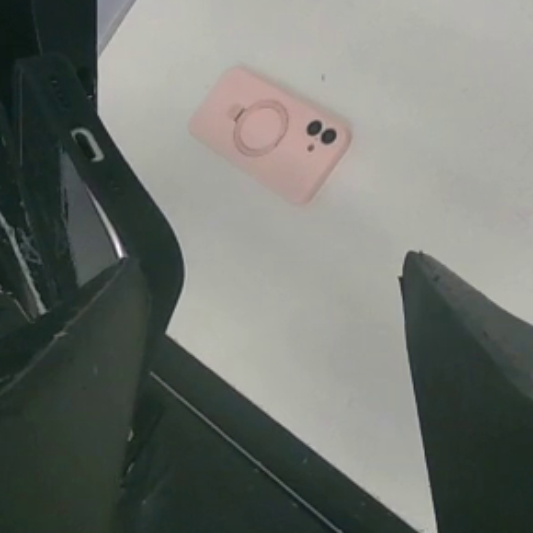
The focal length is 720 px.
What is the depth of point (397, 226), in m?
0.567
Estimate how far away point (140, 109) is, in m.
0.756
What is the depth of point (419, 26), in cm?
62.9
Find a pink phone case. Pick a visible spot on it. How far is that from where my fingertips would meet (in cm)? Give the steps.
Where the fingertips would meet: pixel (273, 270), depth ≈ 14.9 cm
Pink phone case: pixel (274, 135), depth ≈ 65.2 cm
Forward = object depth - fingertip depth = 65.2 - 14.9 = 50.3 cm
Right of the fingertips ≈ -0.3 cm
Down from the fingertips ≈ -6.4 cm
Distance = sqrt(forward^2 + right^2 + down^2) = sqrt(50.3^2 + (-0.3)^2 + (-6.4)^2) = 50.7 cm
